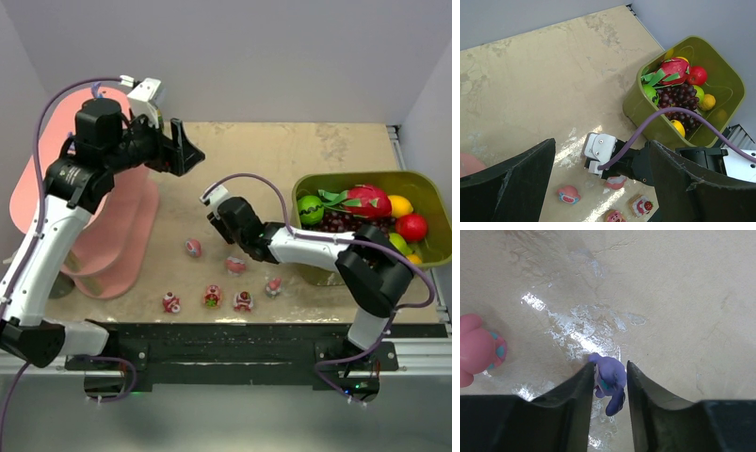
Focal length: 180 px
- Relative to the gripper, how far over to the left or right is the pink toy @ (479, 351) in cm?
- About 10.2 centimeters left.
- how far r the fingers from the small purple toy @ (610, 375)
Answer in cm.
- approx 0.9 centimeters
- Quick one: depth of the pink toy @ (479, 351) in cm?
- Looks like 14.0 centimeters.
